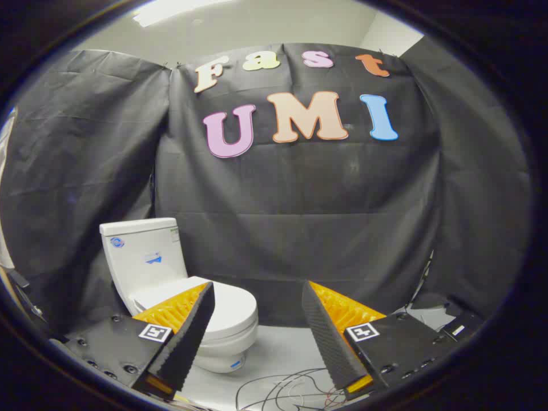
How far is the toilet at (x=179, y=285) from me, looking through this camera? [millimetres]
Roughly 617 millimetres.
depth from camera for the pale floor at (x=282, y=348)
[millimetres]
588 millimetres from the camera.
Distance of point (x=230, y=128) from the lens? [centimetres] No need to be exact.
Around 84 centimetres.
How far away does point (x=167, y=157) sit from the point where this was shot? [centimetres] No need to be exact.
That's 90 centimetres.
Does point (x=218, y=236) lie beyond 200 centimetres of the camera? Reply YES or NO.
NO
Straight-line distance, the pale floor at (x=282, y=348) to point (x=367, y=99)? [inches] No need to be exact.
Roughly 55 inches in a straight line.
